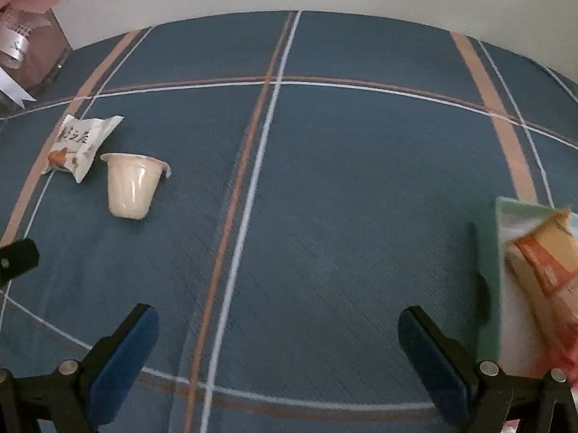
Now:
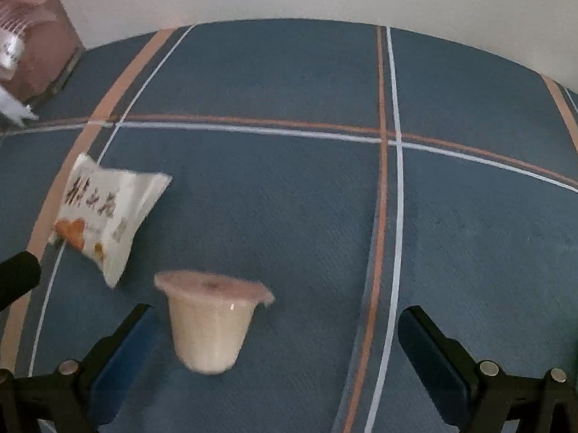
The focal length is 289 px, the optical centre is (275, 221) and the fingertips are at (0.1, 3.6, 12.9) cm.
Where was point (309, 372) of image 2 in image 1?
[191, 223]
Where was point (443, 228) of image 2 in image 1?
[302, 129]
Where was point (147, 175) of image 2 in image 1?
[109, 118]
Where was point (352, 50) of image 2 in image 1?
[264, 30]
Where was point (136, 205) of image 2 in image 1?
[100, 136]
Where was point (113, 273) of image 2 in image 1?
[81, 174]
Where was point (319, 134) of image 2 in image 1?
[221, 84]
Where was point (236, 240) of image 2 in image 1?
[157, 150]
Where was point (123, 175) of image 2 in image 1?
[94, 121]
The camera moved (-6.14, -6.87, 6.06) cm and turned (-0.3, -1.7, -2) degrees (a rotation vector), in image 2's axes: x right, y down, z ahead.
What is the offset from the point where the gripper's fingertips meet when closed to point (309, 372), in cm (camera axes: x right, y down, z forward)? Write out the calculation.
In image 1: (191, 223)
Lens distortion: too large to triangulate
Depth ≈ 11.4 cm
Right of the camera ≈ 1.5 cm
Down from the camera ≈ 6.7 cm
Offset = (right, down, depth) - fingertips = (1.5, 6.7, 11.4) - (0.1, 3.6, 12.9) = (1.4, 3.1, -1.5) cm
Is that point where the fingertips would close? no
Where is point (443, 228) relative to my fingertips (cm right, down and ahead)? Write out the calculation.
In image 1: (302, 129)
Lens distortion: too large to triangulate
Depth ≈ 13.3 cm
Right of the camera ≈ 8.8 cm
Down from the camera ≈ 0.4 cm
Offset = (right, down, depth) - fingertips = (8.8, 0.4, 13.3) - (0.1, 3.6, 12.9) = (8.7, -3.2, 0.4) cm
Is that point where the fingertips would close? no
